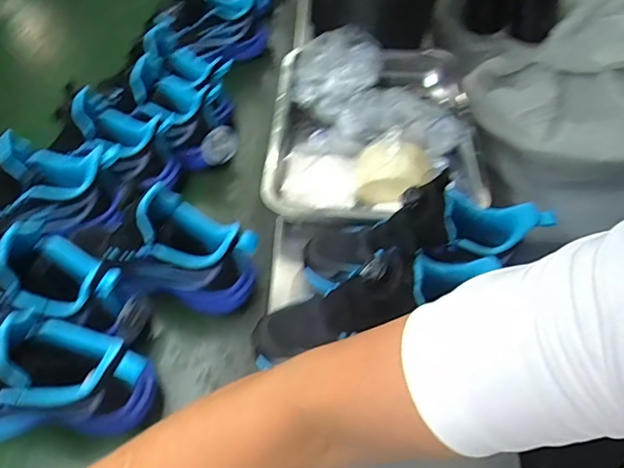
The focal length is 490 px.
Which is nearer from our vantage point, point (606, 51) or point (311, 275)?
point (311, 275)

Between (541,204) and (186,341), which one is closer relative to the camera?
(186,341)

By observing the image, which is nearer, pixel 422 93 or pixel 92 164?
pixel 92 164

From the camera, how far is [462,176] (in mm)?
654

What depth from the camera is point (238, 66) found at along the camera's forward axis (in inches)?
36.76

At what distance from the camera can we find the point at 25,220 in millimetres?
554

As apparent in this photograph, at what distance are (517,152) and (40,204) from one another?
0.788 meters

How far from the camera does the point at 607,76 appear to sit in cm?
95.1

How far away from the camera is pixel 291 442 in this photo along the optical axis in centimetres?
25.8

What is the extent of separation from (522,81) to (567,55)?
3.78 inches

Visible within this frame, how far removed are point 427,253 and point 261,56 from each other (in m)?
0.613

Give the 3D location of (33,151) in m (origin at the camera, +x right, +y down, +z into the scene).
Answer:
(-0.339, -0.100, 0.586)

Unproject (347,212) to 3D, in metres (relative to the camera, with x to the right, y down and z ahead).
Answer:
(0.040, -0.024, 0.566)

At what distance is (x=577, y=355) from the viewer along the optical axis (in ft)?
0.613

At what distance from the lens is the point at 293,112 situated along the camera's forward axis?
0.741 metres

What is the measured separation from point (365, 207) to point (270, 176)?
0.127 metres

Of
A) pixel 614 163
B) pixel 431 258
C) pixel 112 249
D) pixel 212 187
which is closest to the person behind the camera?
pixel 431 258

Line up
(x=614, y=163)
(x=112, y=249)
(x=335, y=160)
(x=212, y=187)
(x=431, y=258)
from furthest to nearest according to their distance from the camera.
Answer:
(x=614, y=163), (x=212, y=187), (x=335, y=160), (x=112, y=249), (x=431, y=258)

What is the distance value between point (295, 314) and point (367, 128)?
31.1 centimetres

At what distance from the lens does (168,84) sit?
70.4 centimetres

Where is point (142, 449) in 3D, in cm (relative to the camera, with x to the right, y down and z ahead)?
(-9.7, 12.3, 27.8)

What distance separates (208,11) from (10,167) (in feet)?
1.560

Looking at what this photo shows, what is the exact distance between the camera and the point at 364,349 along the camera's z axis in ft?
0.841
